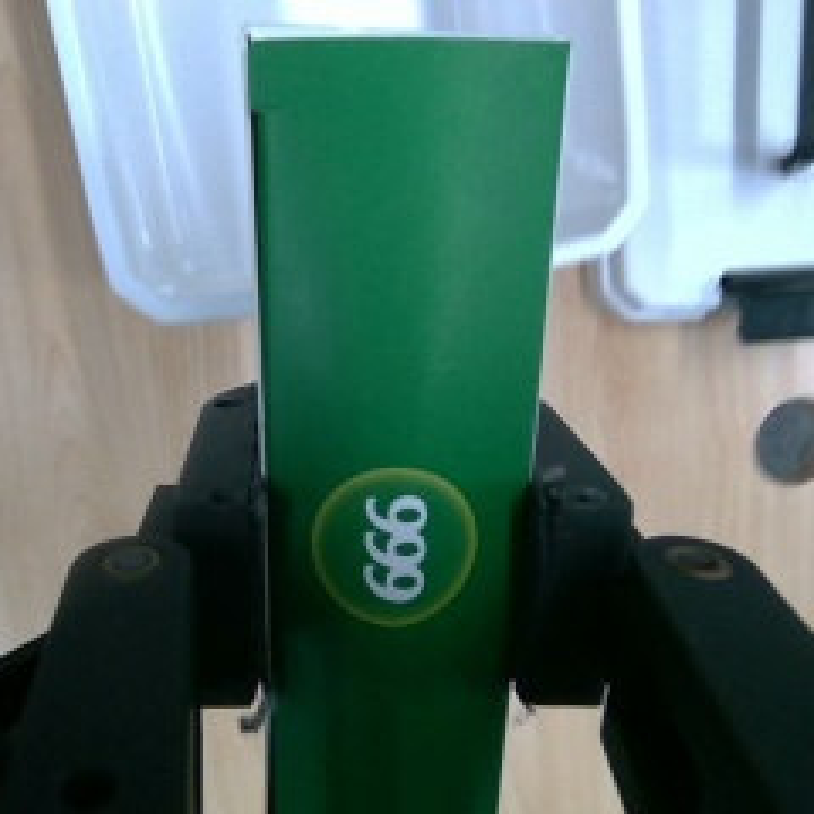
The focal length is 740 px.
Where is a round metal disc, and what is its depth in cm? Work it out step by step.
Position in the image: (798, 446)
Edges: (795, 398), (795, 483)
Apparent size = 483 - 398 = 85 px
Physical size ≈ 4.8 cm
Distance = focal length · physical size / apparent size = 740 · 4.8 / 85 = 41.8 cm
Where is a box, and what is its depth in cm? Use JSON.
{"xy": [401, 340], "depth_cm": 7.5}
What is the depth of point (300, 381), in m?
0.077
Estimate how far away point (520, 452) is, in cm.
8.0
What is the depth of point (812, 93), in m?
0.302
